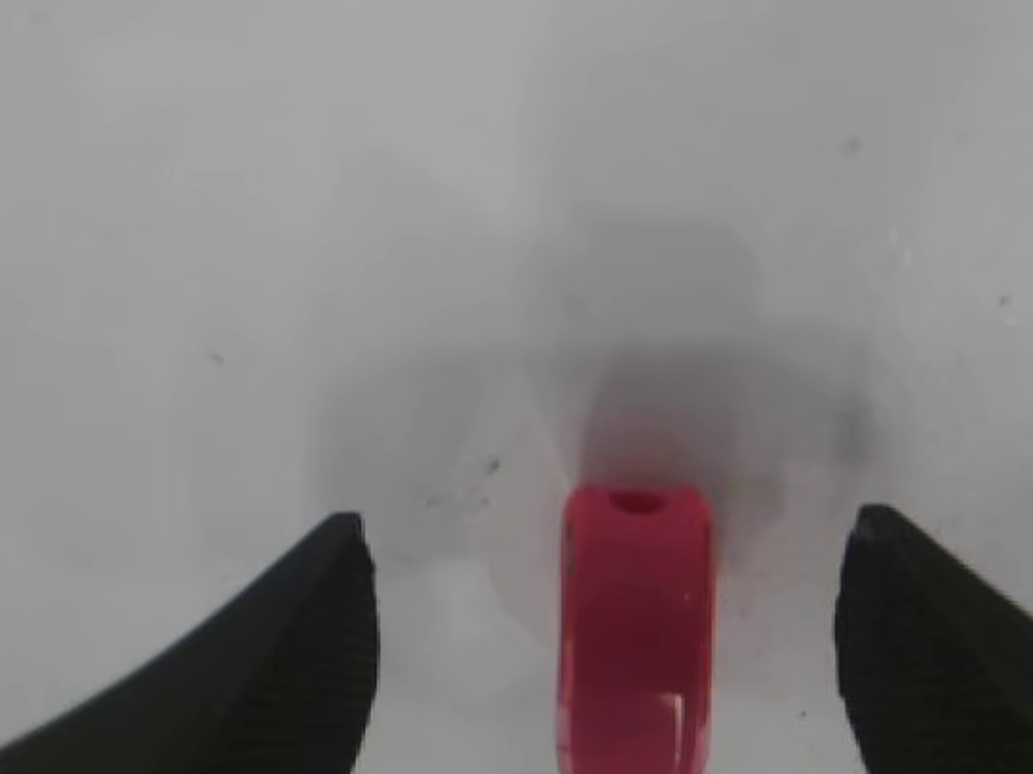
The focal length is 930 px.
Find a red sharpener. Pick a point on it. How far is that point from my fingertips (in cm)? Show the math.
Where the fingertips would meet: at (604, 539), depth ≈ 12.1 cm
Red sharpener: at (636, 542), depth ≈ 11.9 cm
Ahead = object depth - fingertip depth = 11.9 - 12.1 = -0.2 cm
Right of the fingertips ≈ 0.4 cm
Down from the fingertips ≈ 0.0 cm
Total distance = √(ahead² + right² + down²) = √((-0.2)² + 0.4² + 0.0²) = 0.4 cm
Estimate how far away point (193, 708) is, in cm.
7.6
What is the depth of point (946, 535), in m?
0.146
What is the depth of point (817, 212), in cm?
13.3
